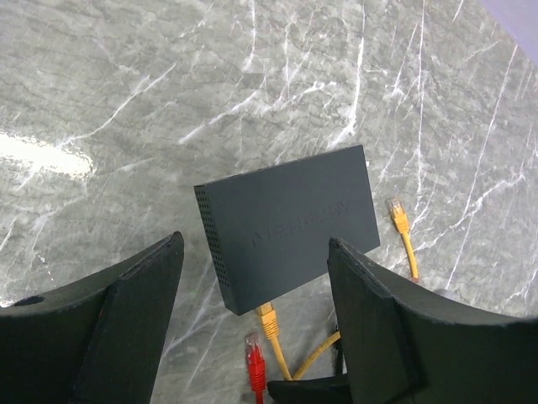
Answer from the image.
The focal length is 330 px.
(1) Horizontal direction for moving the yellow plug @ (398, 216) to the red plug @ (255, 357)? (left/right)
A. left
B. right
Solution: A
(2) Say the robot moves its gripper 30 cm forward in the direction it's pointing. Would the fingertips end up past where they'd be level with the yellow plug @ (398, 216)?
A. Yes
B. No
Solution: A
